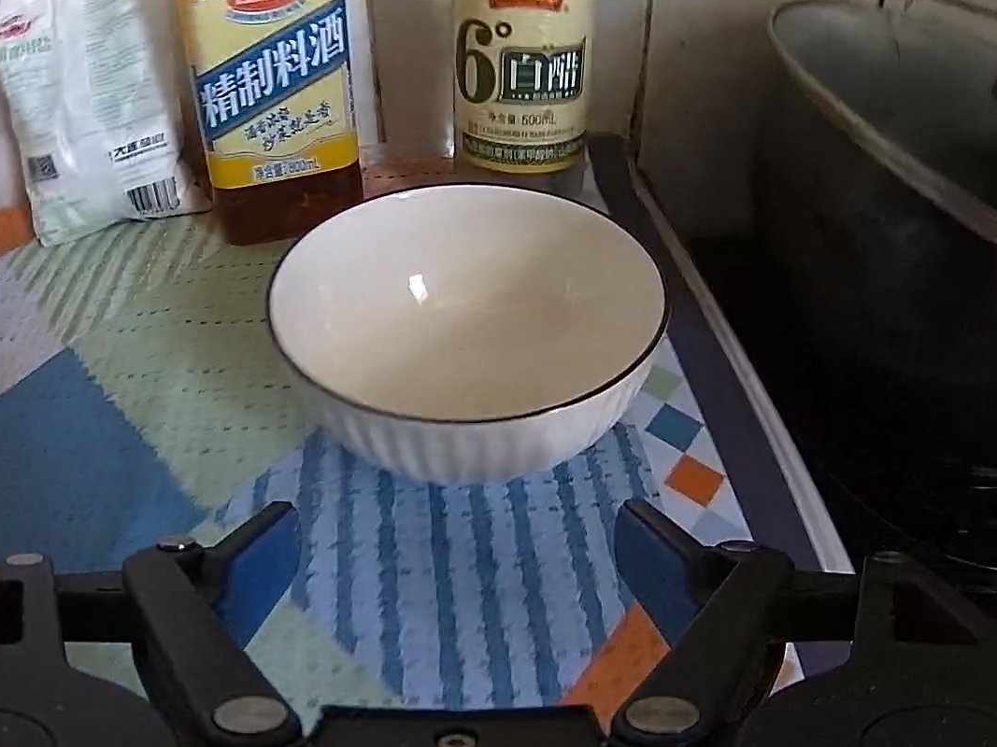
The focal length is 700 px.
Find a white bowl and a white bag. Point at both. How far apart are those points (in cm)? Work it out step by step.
White bowl: at (463, 335), depth ≈ 24.2 cm
White bag: at (69, 44), depth ≈ 28.8 cm
Gap across the image ≈ 25.2 cm
Depth gap = 28.8 - 24.2 = 4.6 cm
Distance = √(gap across the image² + depth gap²) = √(25.2² + 4.6²) = 25.6 cm
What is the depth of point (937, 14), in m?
0.324
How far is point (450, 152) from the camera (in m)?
0.391
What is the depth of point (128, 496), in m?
0.220
